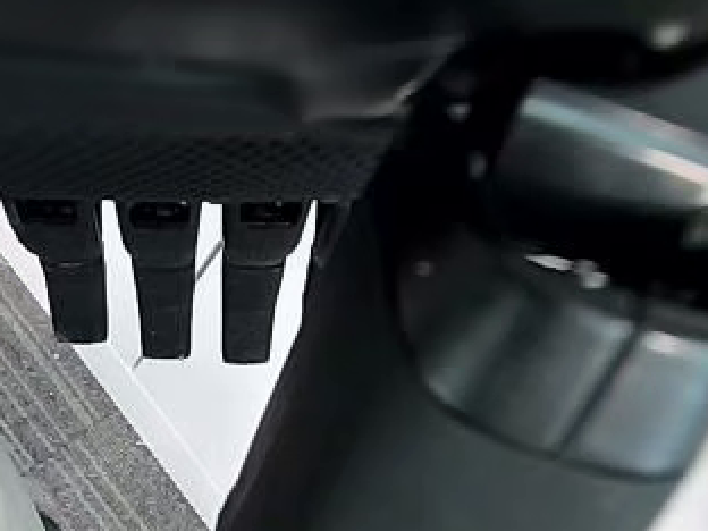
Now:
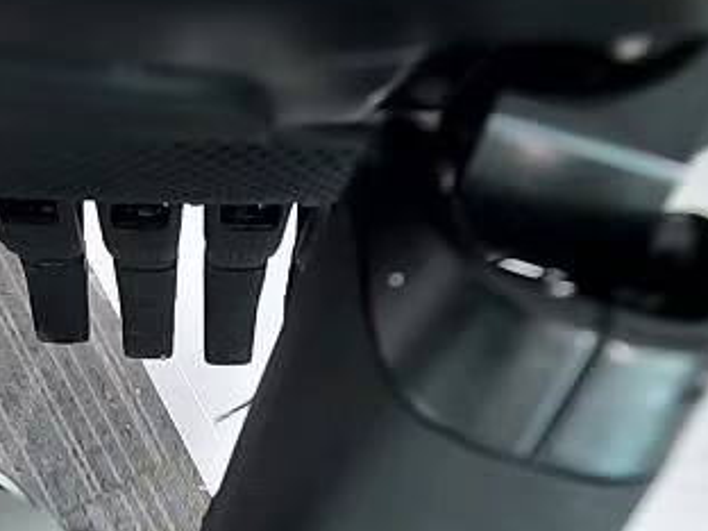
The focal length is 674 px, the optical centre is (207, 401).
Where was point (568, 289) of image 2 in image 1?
on the gripper
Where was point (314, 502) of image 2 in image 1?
on the gripper
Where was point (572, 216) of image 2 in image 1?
on the gripper
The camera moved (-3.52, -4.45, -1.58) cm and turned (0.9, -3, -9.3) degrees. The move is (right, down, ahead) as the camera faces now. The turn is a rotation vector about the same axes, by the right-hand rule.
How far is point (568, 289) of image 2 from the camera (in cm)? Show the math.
Same point in image 1: it moves with the camera, so can't triangulate
Depth by eye ≈ 4.0 cm
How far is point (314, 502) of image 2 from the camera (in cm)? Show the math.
Same point in image 1: it moves with the camera, so can't triangulate
Depth by eye ≈ 4.8 cm
